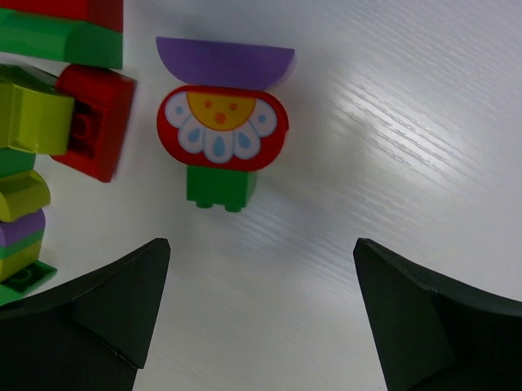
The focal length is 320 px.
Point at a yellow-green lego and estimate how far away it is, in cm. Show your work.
Location: (24, 191)
Opposite edges: (16, 174), (26, 213)
Apparent size = sqrt((26 - 16)^2 + (213 - 174)^2) = 40 px
True size ≈ 2.4 cm
Depth = focal length * true size / apparent size = 320 * 2.4 / 40 = 19.2 cm
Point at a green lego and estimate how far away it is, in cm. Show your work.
Location: (210, 186)
Opposite edges: (219, 204), (222, 169)
Apparent size = sqrt((222 - 219)^2 + (204 - 169)^2) = 35 px
True size ≈ 1.9 cm
Depth = focal length * true size / apparent size = 320 * 1.9 / 35 = 17.4 cm
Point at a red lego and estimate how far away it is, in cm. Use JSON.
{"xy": [102, 93], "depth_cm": 16.4}
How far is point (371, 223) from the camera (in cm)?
19.1
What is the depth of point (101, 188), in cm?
20.6
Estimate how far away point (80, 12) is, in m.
0.146
